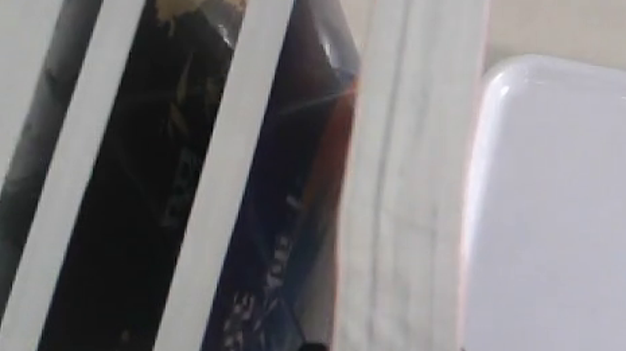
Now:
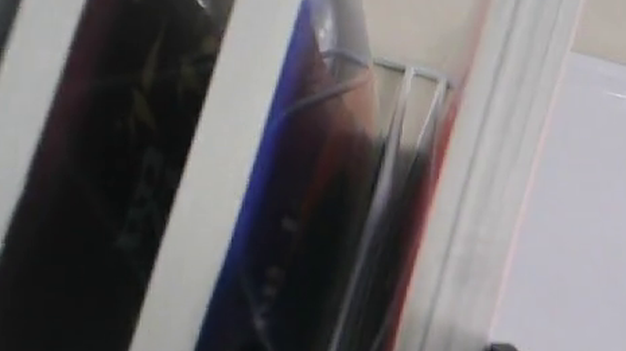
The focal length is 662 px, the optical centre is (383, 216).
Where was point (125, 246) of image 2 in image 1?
[168, 227]
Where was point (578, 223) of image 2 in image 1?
[572, 212]
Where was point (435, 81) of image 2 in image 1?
hidden
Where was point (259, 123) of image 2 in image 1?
[259, 123]
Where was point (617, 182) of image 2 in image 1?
[607, 173]
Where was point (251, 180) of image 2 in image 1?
[254, 166]
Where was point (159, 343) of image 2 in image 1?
[191, 286]
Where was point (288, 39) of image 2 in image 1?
[280, 60]
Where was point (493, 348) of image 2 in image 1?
on the gripper
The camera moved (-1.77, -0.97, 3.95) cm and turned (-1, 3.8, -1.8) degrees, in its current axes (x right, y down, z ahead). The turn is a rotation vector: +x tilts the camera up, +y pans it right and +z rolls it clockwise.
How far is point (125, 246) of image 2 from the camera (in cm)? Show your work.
In image 1: (168, 227)
Lens distortion: small
Without the rotation = (168, 227) rotated by (1, -3.8, 1.8) degrees = (118, 208)
Shift in y = 208 - 246 = -38 px
Pixels from centre = 208 - 216 = -8 px
Depth = (focal length · move down - pixels from centre · move ahead) / shift = (662 · (-0.97) - (-8) · 3.95) / (-38) = (-642.14 - (-31.6)) / (-38) = -610.54 / (-38) = 16.1 cm
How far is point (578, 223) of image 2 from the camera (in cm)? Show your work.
In image 1: (572, 212)
Lens distortion: small
Without the rotation = (572, 212) rotated by (1, -3.8, 1.8) degrees = (526, 206)
Shift in x = 526 - 578 = -52 px
Pixels from centre = 526 - 383 = 143 px
Depth = (focal length · move right - pixels from centre · move ahead) / shift = (662 · (-1.77) - 143 · 3.95) / (-52) = (-1171.74 - 564.85) / (-52) = -1736.59 / (-52) = 33.4 cm
